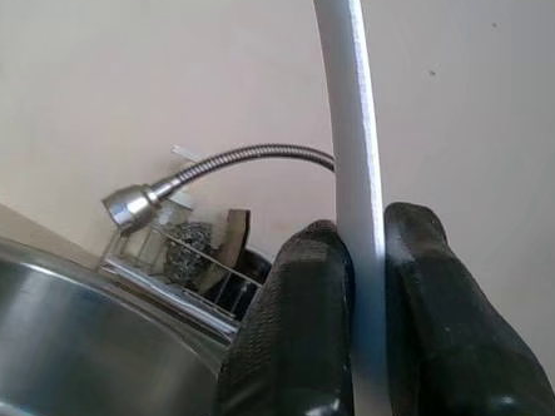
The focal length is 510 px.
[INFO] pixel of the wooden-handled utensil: no wooden-handled utensil in this image
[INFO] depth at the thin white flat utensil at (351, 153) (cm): 8.1
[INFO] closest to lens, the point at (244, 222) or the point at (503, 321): point at (503, 321)
